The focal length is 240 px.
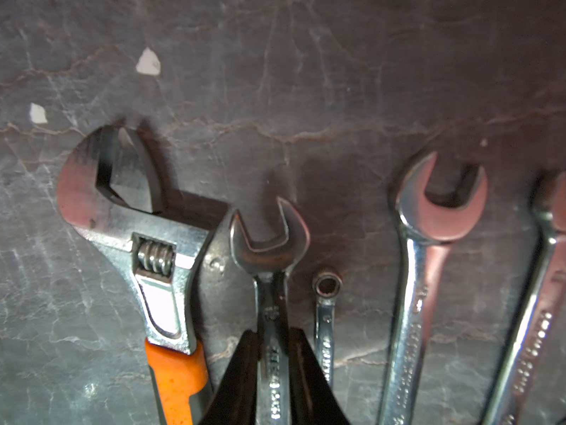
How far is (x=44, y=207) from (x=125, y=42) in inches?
2.83

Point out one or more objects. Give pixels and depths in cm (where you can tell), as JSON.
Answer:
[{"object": "tiny ring spanner", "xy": [327, 286]}, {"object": "orange-handled adjustable wrench", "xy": [140, 239], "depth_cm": 9.0}]

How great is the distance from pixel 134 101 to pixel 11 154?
0.187 ft

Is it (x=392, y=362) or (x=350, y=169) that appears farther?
(x=392, y=362)

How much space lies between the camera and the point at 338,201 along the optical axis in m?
0.097

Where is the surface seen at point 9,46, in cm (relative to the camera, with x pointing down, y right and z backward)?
(-5.6, -10.0, -8.1)

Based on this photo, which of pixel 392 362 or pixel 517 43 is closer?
pixel 517 43

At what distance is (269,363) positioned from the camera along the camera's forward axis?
0.085 metres

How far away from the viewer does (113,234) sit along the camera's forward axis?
8.6 cm

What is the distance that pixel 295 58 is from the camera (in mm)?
84

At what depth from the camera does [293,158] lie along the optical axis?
0.303ft

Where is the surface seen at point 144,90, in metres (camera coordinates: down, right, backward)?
(-0.042, -0.052, -0.086)

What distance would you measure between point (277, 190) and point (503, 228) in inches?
3.62

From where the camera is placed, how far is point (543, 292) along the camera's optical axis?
0.340 feet

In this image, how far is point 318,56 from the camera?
8.4cm

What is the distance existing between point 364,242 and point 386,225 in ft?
0.035

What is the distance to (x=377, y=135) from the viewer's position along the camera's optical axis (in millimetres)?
91
